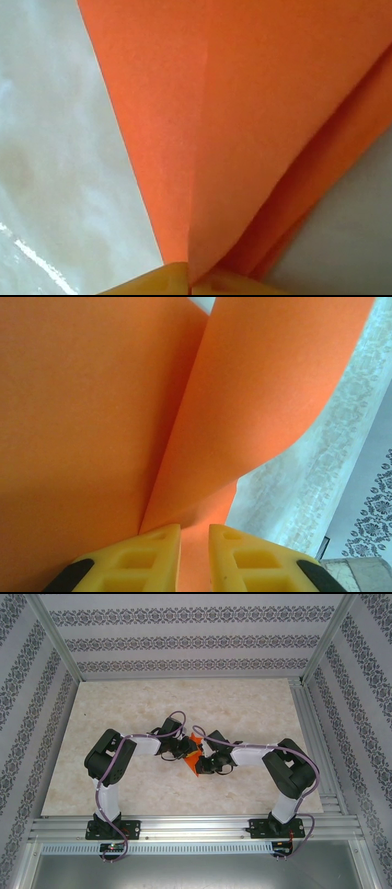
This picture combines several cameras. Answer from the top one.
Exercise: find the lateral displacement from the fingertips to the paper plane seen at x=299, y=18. 1.6 centimeters to the right
